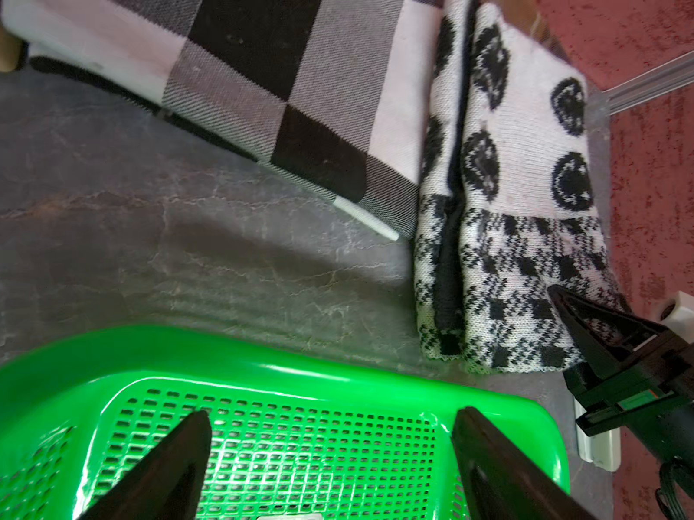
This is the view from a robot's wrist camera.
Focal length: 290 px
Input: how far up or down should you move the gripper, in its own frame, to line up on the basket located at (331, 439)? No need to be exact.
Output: The gripper should go 15 centimetres down.
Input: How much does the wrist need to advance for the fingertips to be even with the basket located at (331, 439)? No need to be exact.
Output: 9 centimetres ahead.
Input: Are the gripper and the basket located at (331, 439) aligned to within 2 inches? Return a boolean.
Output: False
